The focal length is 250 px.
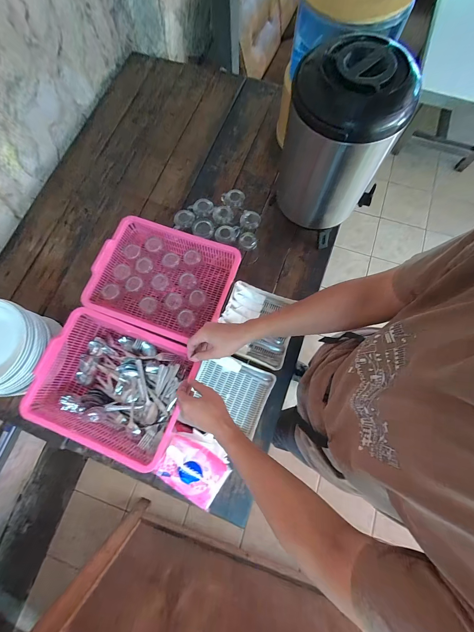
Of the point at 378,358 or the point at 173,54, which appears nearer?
the point at 378,358

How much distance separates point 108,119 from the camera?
1031mm

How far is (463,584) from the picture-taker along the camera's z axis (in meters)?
0.188

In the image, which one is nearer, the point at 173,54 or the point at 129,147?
the point at 129,147

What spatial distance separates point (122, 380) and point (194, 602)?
2.597ft

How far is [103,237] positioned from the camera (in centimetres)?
88.0

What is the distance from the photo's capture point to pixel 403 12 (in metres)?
0.581

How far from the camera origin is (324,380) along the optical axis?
49.8 centimetres

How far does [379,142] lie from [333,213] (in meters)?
0.212

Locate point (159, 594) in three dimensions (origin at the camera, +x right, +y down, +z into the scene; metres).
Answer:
(-0.250, 0.898, 0.807)

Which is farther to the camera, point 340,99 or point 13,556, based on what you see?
point 13,556

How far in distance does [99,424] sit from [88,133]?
1111 mm

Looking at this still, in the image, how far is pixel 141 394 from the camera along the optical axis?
698mm

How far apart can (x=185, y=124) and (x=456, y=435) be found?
4.199 ft

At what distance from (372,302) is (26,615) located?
201.6 cm

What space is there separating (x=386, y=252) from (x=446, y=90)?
2.845ft

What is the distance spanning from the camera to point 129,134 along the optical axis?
40.98 inches

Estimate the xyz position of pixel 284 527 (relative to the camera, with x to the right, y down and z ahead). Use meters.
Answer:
(0.064, 0.282, 0.334)

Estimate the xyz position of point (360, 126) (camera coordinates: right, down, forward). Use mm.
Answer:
(236, -362, 479)

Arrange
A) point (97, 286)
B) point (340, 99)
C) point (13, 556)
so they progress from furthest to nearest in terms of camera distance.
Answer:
point (13, 556)
point (97, 286)
point (340, 99)

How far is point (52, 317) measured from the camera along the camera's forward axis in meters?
0.770

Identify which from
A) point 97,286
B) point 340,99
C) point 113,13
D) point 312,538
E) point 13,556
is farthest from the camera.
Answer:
point 13,556

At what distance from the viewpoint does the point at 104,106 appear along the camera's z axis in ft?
3.414
